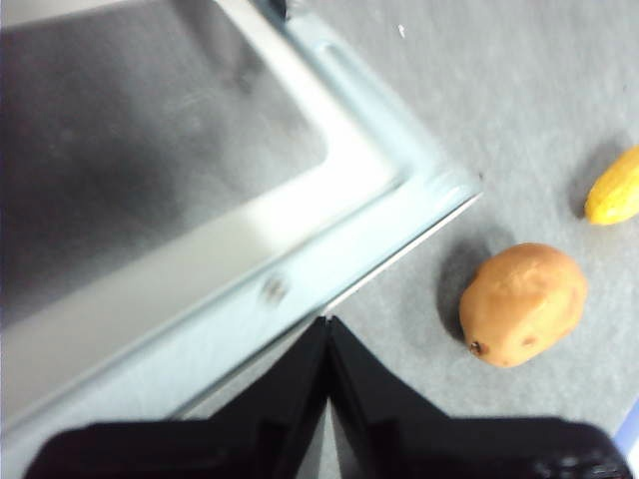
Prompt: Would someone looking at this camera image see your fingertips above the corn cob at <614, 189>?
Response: No.

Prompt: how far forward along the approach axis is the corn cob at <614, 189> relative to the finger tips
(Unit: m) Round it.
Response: Looking down the gripper's axis, the fingertips are behind the corn cob at <614, 189> by 0.25 m.

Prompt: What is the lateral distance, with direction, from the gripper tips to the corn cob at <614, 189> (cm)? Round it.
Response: Lining my fingers up with the corn cob at <614, 189> takes a sideways move of 23 cm right.

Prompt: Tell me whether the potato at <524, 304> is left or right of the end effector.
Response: Relative to the gripper, the potato at <524, 304> is on the right.

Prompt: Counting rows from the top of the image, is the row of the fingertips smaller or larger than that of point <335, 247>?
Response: The row number is larger for the fingertips.

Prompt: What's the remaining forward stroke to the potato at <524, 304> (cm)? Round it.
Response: For the fingertips to be even with the potato at <524, 304>, the arm must advance 12 cm.

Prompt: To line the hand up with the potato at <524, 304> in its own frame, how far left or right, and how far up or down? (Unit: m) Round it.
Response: The alignment correction needed for the potato at <524, 304> in the gripper's own frame is 0.11 m right and 0.05 m down.

